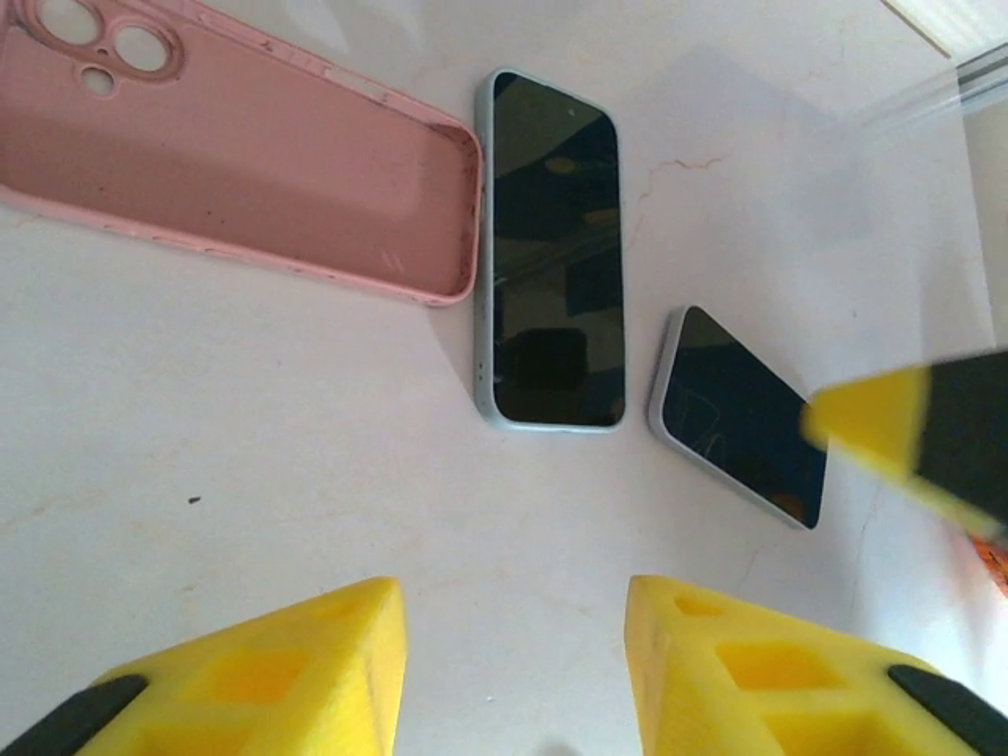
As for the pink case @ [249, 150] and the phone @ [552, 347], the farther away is the phone.
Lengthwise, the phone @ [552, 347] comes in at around 14.8 centimeters.
